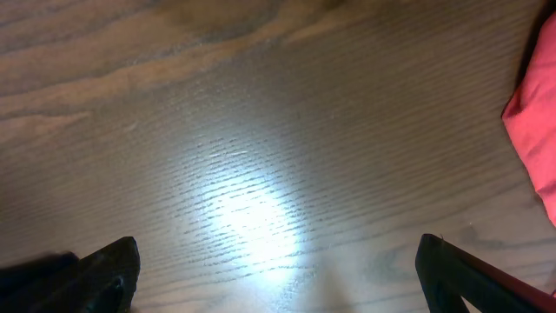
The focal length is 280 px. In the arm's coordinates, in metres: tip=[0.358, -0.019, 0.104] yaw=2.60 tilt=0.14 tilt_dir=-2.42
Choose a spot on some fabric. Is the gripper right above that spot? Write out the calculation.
Fabric: at (530, 112)
Spot straight below the gripper: (269, 156)
Gap right in the image ≈ 0.180 m
Gap up in the image ≈ 0.034 m
Image right, in the arm's axes = (cos(yaw), sin(yaw)) = (cos(2.60), sin(2.60)) = (-0.857, 0.516)
Image up, in the arm's axes = (-sin(yaw), cos(yaw)) = (-0.516, -0.857)
Move = gap right * image right + gap up * image up = 0.180 * (-0.857, 0.516) + 0.034 * (-0.516, -0.857) = (-0.172, 0.064) m
Target = tip + move = (0.358, -0.019) + (-0.172, 0.064) = (0.186, 0.045) m
Length of the move = sqrt((-0.172)^2 + 0.064^2) = 0.184 m
Lined up (within 0.02 m)? 0.184 >= 0.02, so no
